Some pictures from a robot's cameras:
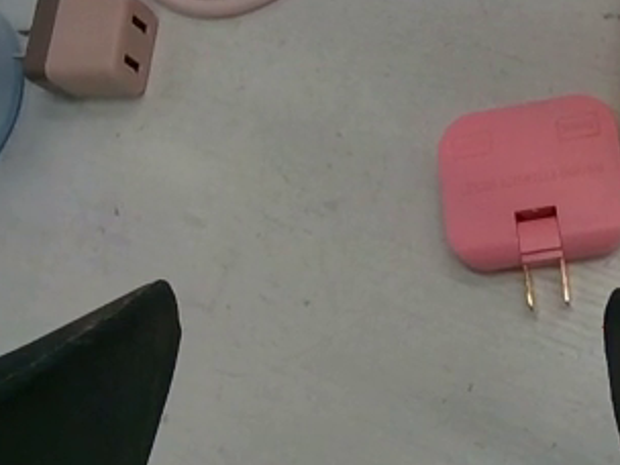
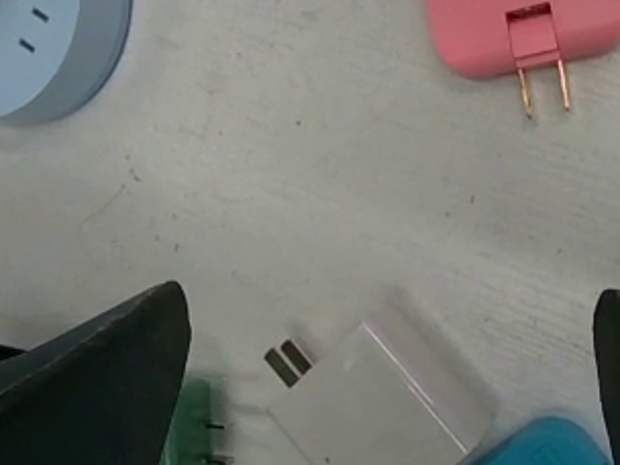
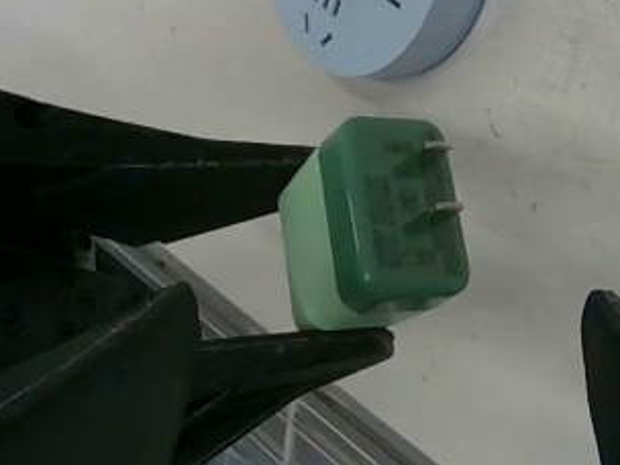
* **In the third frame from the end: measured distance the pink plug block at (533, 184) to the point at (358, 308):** 8.1 cm
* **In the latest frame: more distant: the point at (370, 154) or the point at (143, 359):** the point at (370, 154)
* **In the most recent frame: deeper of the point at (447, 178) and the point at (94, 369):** the point at (447, 178)
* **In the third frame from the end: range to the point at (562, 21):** 29.7 cm
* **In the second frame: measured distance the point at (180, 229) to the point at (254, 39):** 8.0 cm
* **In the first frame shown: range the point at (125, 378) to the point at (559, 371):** 18.3 cm
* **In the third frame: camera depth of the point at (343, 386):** 40.2 cm
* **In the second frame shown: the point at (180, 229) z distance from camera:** 32.5 cm
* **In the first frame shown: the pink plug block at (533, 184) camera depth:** 27.1 cm
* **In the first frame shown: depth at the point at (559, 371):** 27.0 cm
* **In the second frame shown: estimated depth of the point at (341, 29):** 28.7 cm
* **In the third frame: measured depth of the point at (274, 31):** 39.5 cm
